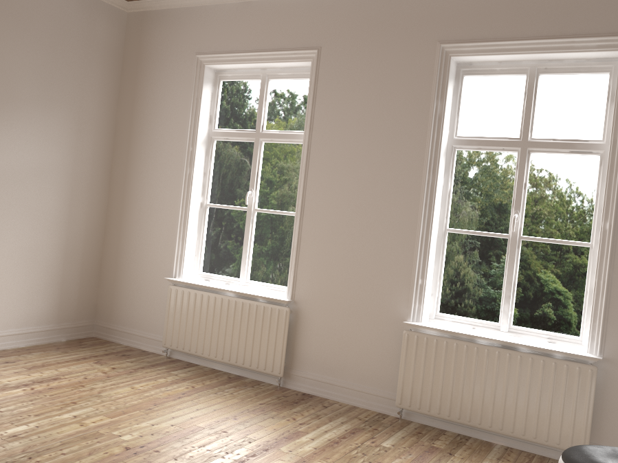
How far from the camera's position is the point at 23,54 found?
4836 mm

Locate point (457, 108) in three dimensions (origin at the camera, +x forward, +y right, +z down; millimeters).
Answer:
(4279, 1050, -873)

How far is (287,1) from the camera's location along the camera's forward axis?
4810mm

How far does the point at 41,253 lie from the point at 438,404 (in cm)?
344

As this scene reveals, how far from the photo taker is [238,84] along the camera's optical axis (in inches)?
208

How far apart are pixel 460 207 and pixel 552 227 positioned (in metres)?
0.63

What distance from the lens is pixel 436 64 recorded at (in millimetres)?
4176

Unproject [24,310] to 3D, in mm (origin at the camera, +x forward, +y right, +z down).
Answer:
(5083, -2340, 647)

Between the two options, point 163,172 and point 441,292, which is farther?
point 163,172

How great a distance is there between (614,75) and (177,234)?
11.6ft

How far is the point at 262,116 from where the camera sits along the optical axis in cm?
511

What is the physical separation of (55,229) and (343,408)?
114 inches

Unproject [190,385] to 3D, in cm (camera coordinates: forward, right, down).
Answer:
(448, -86, 112)

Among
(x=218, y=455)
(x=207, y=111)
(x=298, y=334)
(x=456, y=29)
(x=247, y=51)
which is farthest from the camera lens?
(x=207, y=111)

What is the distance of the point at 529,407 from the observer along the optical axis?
147 inches

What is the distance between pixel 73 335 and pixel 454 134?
3.74 m

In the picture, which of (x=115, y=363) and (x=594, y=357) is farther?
(x=115, y=363)

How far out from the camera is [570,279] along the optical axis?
390cm

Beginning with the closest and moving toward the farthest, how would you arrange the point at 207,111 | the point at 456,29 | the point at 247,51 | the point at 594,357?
1. the point at 594,357
2. the point at 456,29
3. the point at 247,51
4. the point at 207,111

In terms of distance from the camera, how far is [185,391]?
14.1 ft

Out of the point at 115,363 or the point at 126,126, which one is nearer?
the point at 115,363

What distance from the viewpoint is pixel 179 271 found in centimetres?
528

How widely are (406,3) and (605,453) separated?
3.14 metres
